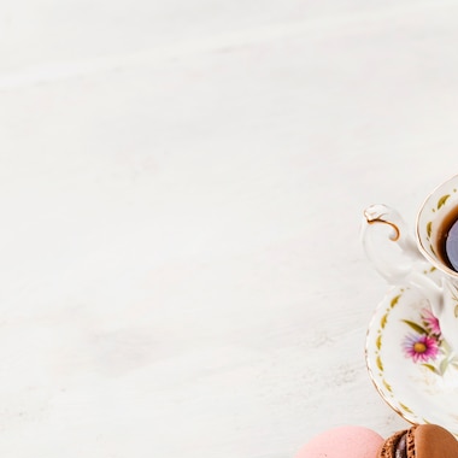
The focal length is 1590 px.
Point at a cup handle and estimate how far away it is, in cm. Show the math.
Pixel: (398, 258)
Edge pixels: (365, 209), (438, 309)
Apparent size = √((438 − 365)² + (309 − 209)²) = 124 px
Real size ≈ 5.2 cm
Depth = focal length × real size ÷ apparent size = 1590 × 5.2 ÷ 124 = 66.7 cm
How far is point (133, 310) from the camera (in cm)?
75.7
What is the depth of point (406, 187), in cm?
80.2
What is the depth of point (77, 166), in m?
0.884
